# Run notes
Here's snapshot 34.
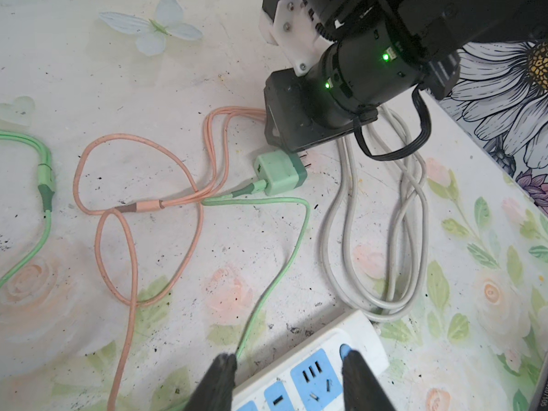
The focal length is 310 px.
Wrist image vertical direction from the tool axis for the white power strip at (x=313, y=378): down
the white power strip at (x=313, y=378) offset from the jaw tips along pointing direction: 96 mm
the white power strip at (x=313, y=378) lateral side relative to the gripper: right
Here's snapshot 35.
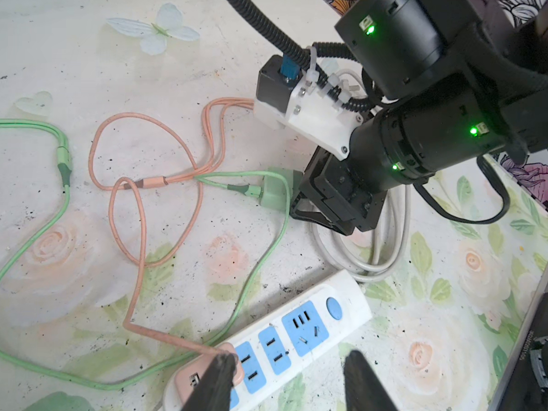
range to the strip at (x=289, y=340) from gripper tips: 182 mm
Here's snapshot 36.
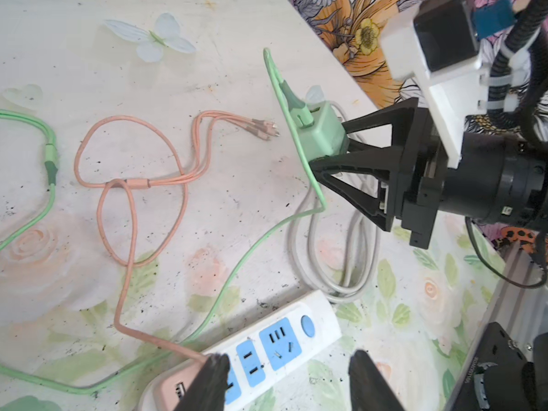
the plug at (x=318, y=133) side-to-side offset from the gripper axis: right by 25 mm
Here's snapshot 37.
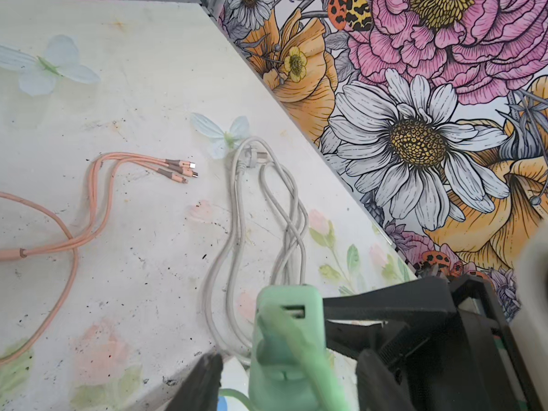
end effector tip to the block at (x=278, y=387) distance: 17 mm
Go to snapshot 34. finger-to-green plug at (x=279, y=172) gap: 233 mm
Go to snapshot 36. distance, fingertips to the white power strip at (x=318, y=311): 236 mm
